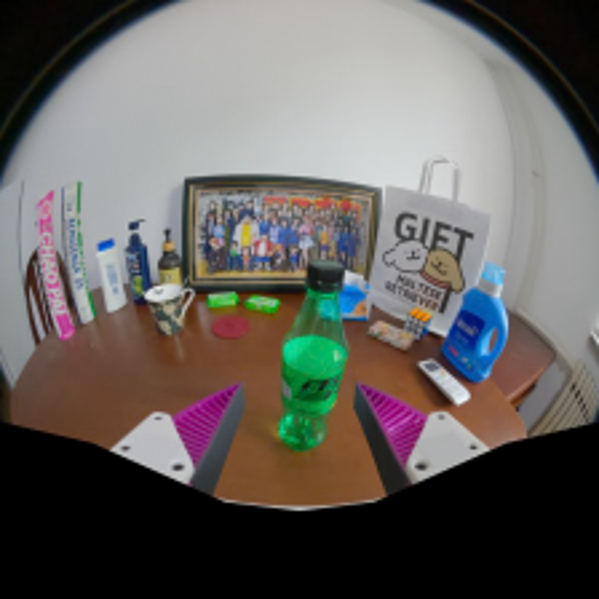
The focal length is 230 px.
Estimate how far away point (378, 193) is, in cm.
67.2
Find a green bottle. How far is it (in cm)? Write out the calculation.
Position in the image: (314, 351)
Opposite edges: (284, 355), (346, 358)
Apparent size = sqrt((346 - 284)^2 + (358 - 355)^2) = 62 px
Actual size ≈ 5.6 cm
Depth = focal length * actual size / apparent size = 230 * 5.6 / 62 = 20.8 cm
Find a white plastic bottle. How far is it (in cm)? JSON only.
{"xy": [108, 255], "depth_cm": 46.7}
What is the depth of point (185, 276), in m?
0.647
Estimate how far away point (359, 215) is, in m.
0.708
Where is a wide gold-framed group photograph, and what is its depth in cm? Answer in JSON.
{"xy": [239, 231], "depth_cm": 65.3}
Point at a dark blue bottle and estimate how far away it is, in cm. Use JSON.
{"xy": [135, 255], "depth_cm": 50.7}
